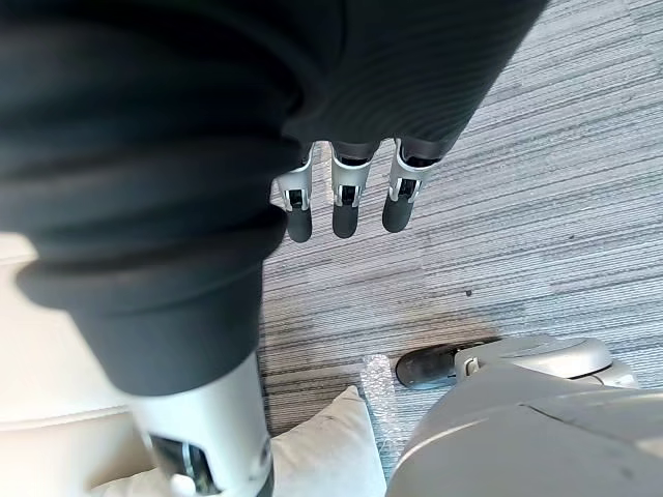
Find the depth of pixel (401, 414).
55.7 cm
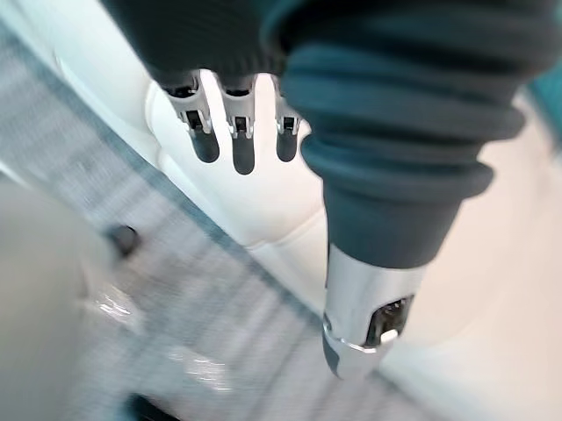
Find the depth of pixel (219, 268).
59.3 cm
